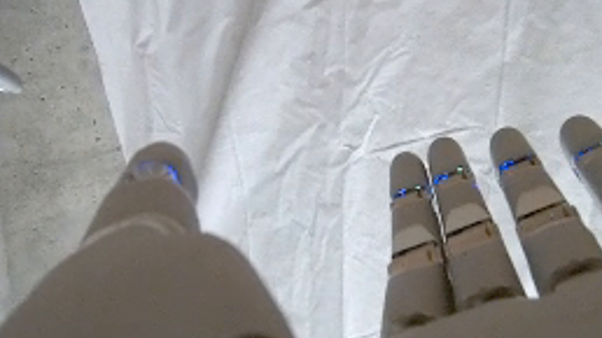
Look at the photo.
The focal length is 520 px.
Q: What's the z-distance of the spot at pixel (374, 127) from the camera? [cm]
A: 67.5
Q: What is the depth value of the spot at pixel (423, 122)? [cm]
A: 63.6
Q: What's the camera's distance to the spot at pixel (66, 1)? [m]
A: 0.987
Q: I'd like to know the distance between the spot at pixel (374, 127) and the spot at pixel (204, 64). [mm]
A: 322
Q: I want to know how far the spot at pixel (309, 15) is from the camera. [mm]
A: 693
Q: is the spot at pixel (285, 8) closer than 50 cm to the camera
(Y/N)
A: N
